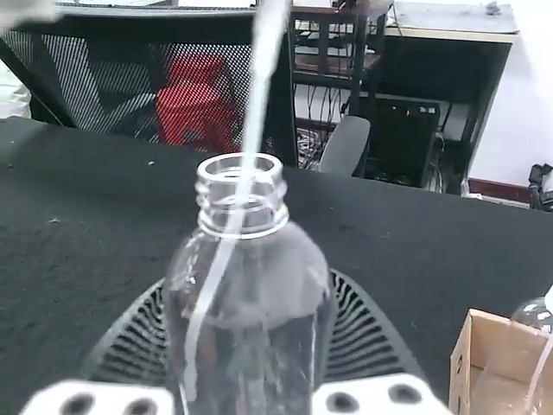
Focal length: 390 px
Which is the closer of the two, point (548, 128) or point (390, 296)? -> Point (390, 296)
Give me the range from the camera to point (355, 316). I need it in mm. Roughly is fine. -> 119 mm
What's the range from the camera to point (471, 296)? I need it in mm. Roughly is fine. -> 330 mm
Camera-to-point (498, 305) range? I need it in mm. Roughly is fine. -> 322 mm
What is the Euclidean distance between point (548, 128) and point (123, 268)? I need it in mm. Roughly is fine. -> 1575 mm
